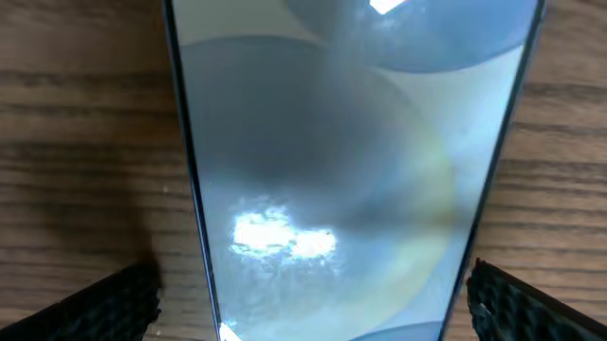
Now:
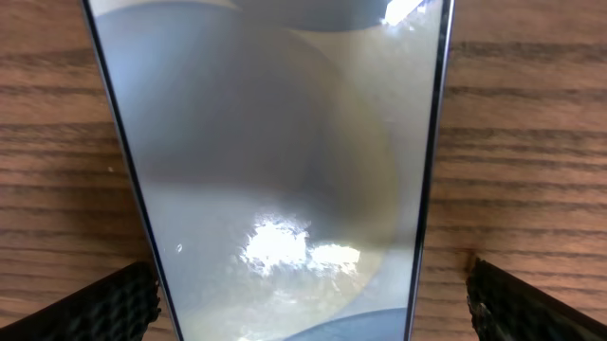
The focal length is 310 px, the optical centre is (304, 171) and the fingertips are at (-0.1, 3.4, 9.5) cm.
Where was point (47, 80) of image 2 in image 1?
[110, 102]
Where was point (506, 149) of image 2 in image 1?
[547, 179]
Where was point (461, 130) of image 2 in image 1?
[509, 161]
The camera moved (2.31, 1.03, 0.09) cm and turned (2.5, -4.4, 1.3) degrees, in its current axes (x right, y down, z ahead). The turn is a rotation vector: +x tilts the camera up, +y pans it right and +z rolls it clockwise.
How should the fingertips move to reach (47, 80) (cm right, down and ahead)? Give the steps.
In image 1: (110, 102)
Lens distortion: small
Without the rotation = (110, 102) rotated by (-2.5, 4.4, -1.3) degrees = (142, 123)
Disparity in x = 142 - 47 = 95 px
Pixels from centre = 142 - 304 = -162 px
Depth = (focal length · move right - pixels from centre · move ahead) / disparity = (310 · 2.31 - (-162) · 0.09) / 95 = (716.1 - (-14.58)) / 95 = 730.68 / 95 = 7.7 cm
Right of the camera = (x - centre x) · depth / focal length = (47 - 304) · 7.7 / 310 = -6.4 cm
Down from the camera = (y - centre y) · depth / focal length = (80 - 171) · 7.7 / 310 = -2.3 cm
Offset = (right, down, depth) - fingertips = (-6.4, -2.3, 7.7) - (-0.1, 3.4, 9.5) = (-6.3, -5.7, -1.8) cm
Between the fingers? no
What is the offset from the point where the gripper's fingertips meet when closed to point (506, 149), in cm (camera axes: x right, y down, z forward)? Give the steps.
In image 1: (547, 179)
Lens distortion: small
Without the rotation = (547, 179) rotated by (-2.5, 4.4, -1.3) degrees = (589, 187)
Disparity in x = 589 - 506 = 83 px
Pixels from centre = 589 - 304 = 285 px
Depth = (focal length · move right - pixels from centre · move ahead) / disparity = (310 · 2.31 - 285 · 0.09) / 83 = (716.1 - 25.65) / 83 = 690.45 / 83 = 8.3 cm
Right of the camera = (x - centre x) · depth / focal length = (506 - 304) · 8.3 / 310 = 5.4 cm
Down from the camera = (y - centre y) · depth / focal length = (149 - 171) · 8.3 / 310 = -0.6 cm
Offset = (right, down, depth) - fingertips = (5.4, -0.6, 8.3) - (-0.1, 3.4, 9.5) = (5.5, -4.0, -1.2) cm
Between the fingers? no
